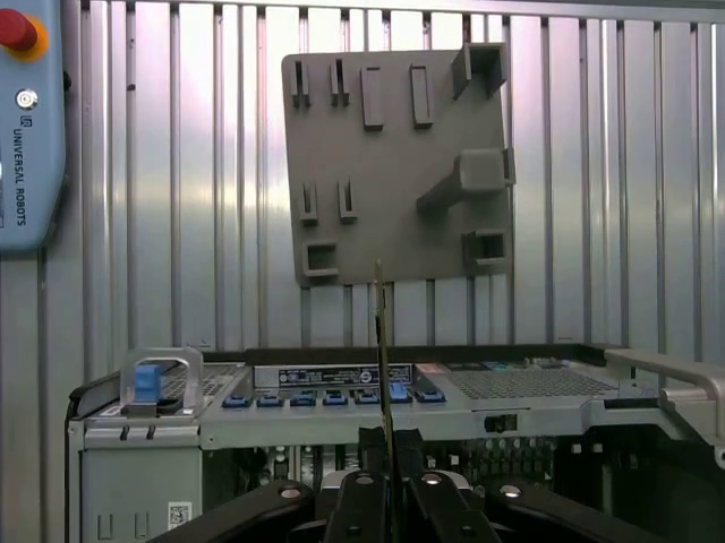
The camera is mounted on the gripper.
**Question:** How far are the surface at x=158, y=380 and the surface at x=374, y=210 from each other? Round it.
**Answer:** 24 centimeters.

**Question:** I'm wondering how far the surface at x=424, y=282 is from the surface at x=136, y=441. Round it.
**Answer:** 27 centimeters.

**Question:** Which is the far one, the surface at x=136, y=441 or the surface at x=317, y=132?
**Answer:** The surface at x=317, y=132.

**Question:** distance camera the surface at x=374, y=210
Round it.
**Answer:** 42 centimeters.

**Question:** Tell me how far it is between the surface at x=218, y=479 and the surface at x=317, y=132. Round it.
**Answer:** 30 centimeters.

